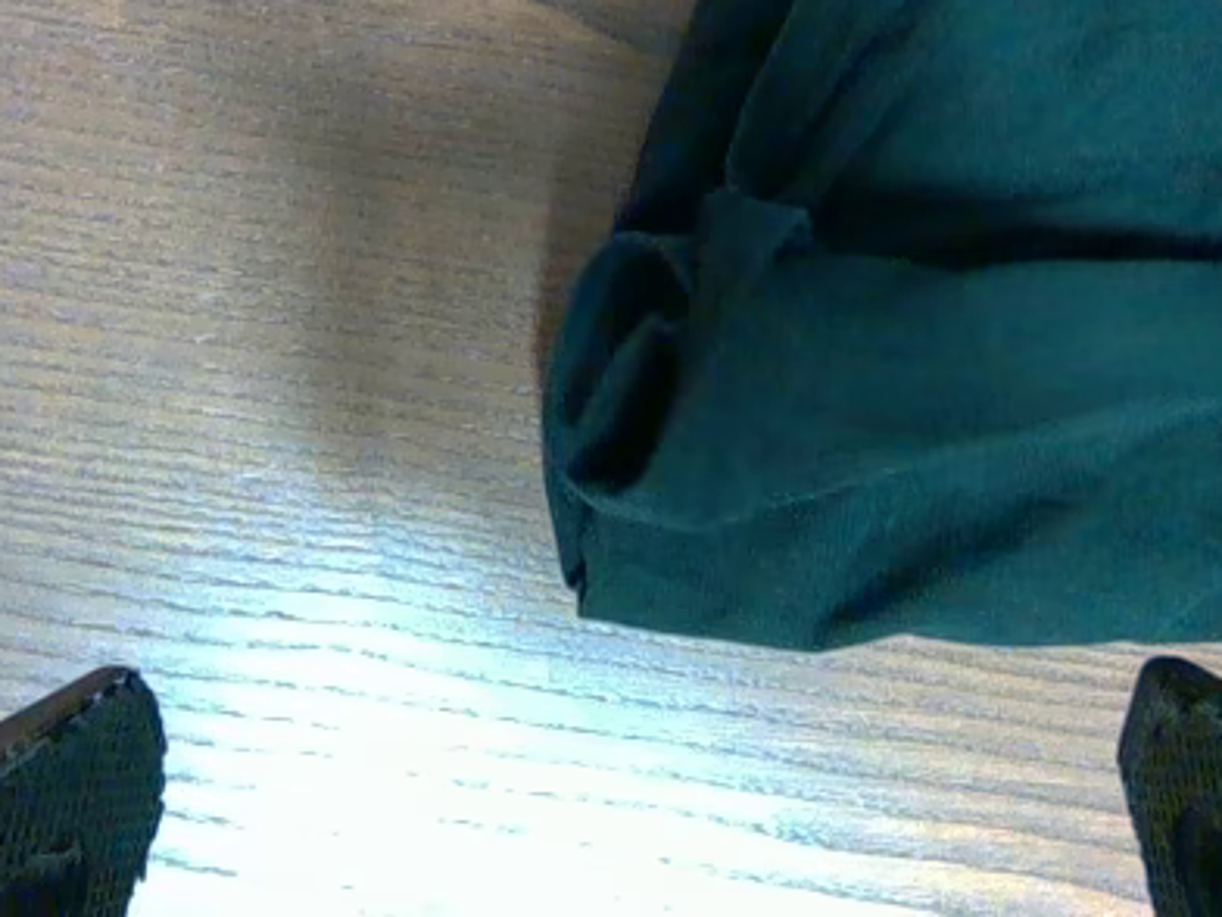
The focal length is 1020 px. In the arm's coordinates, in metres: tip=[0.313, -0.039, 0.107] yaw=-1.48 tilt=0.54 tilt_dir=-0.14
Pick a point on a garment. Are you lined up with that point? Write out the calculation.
Garment: pixel (1089, 325)
Going straight down, the gripper lands at: (537, 555)
Offset right in the picture ~ 0.119 m
Offset up in the picture ~ 0.050 m
Picture right, in the arm's axes = (cos(yaw), sin(yaw)) = (cos(-1.48), sin(-1.48)) = (0.091, -0.996)
Picture up, in the arm's axes = (-sin(yaw), cos(yaw)) = (0.996, 0.091)
Move = offset right * picture right + offset up * picture up = 0.119 * (0.091, -0.996) + 0.050 * (0.996, 0.091) = (0.061, -0.114) m
New position = tip + move = (0.313, -0.039) + (0.061, -0.114) = (0.374, -0.153) m
Distance to move = sqrt(0.061**2 + (-0.114)**2) = 0.129 m
Lined up (within 0.02 m)? 0.129 >= 0.02, so no
